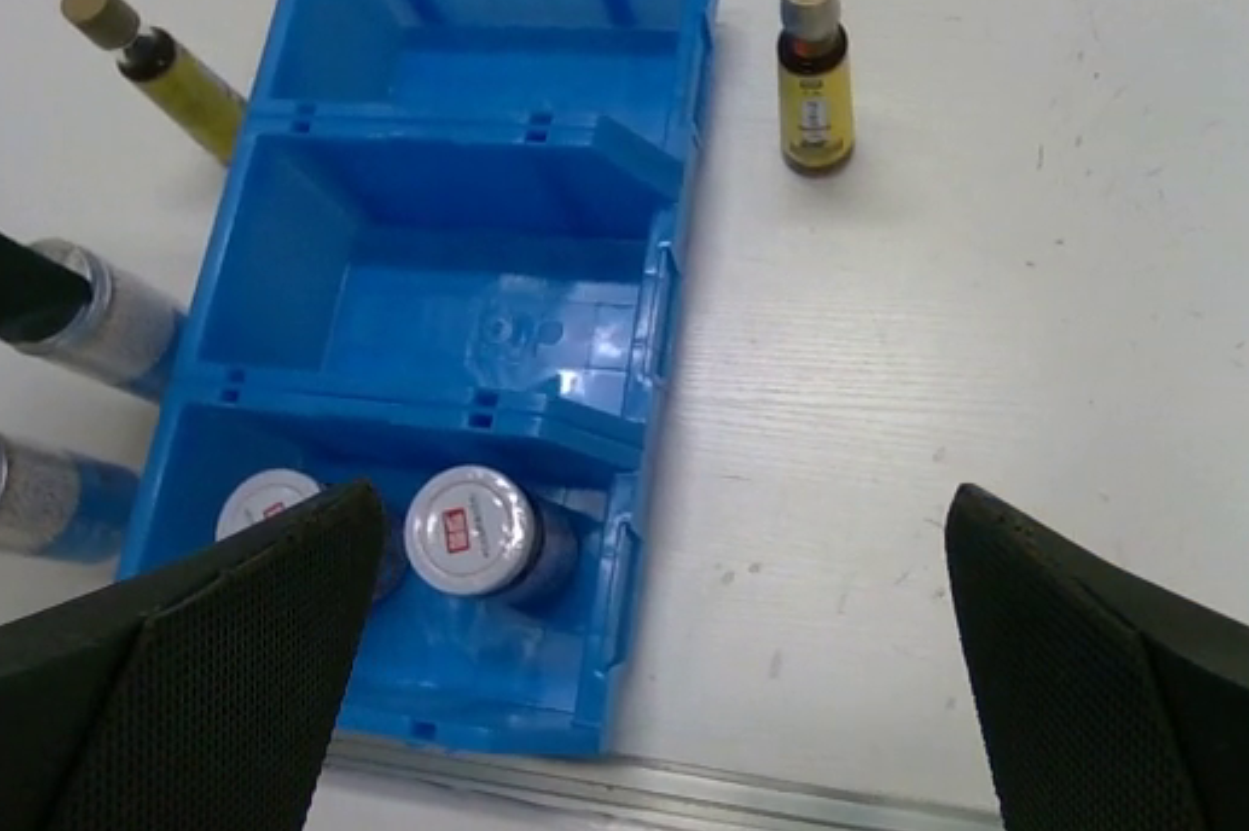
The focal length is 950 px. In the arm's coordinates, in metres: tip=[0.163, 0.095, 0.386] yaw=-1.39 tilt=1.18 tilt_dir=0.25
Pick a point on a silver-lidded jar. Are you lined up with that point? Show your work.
Silver-lidded jar: pixel (117, 339)
Going straight down, the gripper lands at: (807, 632)
Offset right in the picture ≈ -0.343 m
Offset up in the picture ≈ 0.139 m
Picture right, in the arm's axes = (cos(yaw), sin(yaw)) = (cos(-1.39), sin(-1.39)) = (0.180, -0.984)
Picture up, in the arm's axes = (-sin(yaw), cos(yaw)) = (0.984, 0.180)
Move = offset right * picture right + offset up * picture up = -0.343 * (0.180, -0.984) + 0.139 * (0.984, 0.180) = (0.075, 0.363) m
Target = tip + move = (0.163, 0.095) + (0.075, 0.363) = (0.238, 0.458) m
Length of the move = sqrt(0.075^2 + 0.363^2) = 0.371 m
Lined up (within 0.02 m)? 0.371 >= 0.02, so no
